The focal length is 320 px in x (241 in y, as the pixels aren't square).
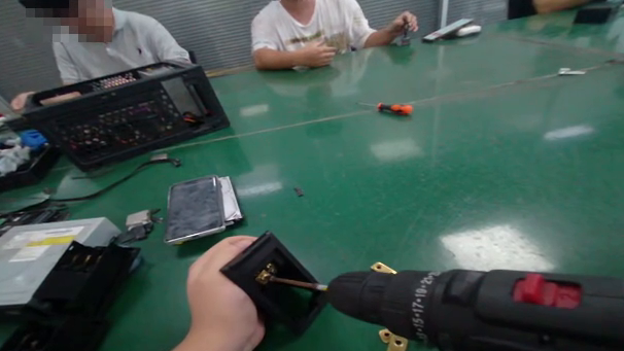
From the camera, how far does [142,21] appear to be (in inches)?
57.12

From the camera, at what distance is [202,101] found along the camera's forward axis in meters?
0.812

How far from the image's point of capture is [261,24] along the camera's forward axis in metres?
1.491

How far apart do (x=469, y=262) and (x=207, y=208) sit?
1.079ft

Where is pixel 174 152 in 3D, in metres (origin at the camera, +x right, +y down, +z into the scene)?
(-0.306, -0.064, 0.732)

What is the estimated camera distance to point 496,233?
1.103 ft

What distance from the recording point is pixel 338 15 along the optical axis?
61.08 inches

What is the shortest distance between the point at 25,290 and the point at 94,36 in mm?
1325

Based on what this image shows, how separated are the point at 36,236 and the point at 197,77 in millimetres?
514

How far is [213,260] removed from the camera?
0.234 metres

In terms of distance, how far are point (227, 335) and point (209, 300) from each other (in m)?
0.035

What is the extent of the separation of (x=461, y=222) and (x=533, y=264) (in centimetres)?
9.2

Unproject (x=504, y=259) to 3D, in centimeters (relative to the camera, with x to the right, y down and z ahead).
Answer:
(18.6, 10.7, 29.8)

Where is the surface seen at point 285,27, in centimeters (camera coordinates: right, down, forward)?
(-11.6, -83.1, 154.4)

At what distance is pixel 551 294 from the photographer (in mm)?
106

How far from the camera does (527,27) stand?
1.603 meters

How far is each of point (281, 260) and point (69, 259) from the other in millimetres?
239

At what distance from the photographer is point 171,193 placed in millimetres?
485
